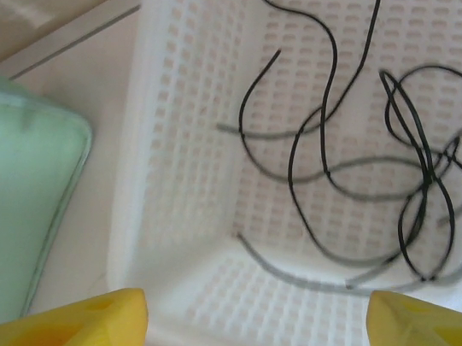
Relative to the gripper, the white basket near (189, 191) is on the left.
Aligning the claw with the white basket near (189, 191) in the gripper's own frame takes 5.1 centimeters left and 4.5 centimeters down.
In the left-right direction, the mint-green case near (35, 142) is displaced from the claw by 17.6 centimeters left.
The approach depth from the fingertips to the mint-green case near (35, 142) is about 18.1 centimeters.
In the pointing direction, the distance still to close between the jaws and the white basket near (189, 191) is 15.3 centimeters.
